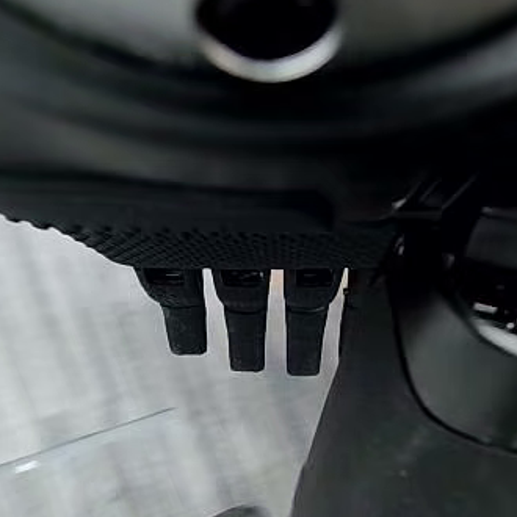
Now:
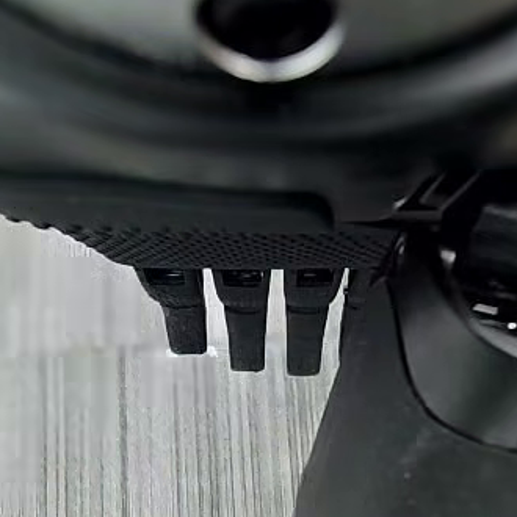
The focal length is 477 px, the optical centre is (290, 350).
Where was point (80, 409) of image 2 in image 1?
out of view
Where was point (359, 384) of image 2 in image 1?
on the gripper
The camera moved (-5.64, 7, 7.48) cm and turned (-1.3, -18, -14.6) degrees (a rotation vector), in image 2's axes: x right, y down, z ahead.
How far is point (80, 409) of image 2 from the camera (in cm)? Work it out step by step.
In image 1: out of view, so can't triangulate
Depth by eye ≈ 60.4 cm
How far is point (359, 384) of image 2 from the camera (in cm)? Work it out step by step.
In image 1: it moves with the camera, so can't triangulate
Depth by eye ≈ 6.3 cm
